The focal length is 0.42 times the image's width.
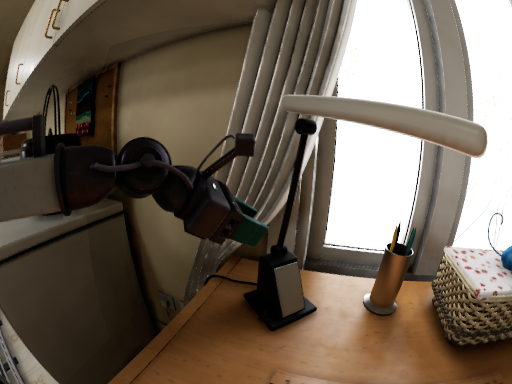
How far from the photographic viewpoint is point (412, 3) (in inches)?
13.74

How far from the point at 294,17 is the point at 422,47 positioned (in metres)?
0.388

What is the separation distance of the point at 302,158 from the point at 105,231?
2.384ft

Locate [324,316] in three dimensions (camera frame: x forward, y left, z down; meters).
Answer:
(0.375, -0.140, 0.254)

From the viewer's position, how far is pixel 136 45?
0.534 metres

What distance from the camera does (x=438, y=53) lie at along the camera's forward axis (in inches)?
14.13

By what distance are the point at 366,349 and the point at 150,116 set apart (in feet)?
2.811

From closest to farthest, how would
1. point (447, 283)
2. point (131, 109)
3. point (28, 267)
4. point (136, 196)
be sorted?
1. point (136, 196)
2. point (447, 283)
3. point (28, 267)
4. point (131, 109)

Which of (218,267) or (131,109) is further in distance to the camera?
(131,109)

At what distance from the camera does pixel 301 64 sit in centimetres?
42.4

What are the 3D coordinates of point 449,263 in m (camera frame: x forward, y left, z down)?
(0.304, -0.402, 0.149)

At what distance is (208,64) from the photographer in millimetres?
540

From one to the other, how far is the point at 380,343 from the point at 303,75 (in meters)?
0.554

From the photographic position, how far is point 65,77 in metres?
0.625

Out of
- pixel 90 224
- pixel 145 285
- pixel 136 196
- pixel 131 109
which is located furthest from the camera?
pixel 145 285

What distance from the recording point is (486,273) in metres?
0.216

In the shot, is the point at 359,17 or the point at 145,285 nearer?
the point at 145,285

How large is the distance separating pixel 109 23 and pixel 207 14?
27.4cm

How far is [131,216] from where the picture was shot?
2.575 feet

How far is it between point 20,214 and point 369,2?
9.589ft

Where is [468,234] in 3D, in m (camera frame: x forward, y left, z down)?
(1.645, -2.529, 0.506)

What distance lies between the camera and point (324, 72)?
0.412 metres

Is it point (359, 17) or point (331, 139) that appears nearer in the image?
point (331, 139)
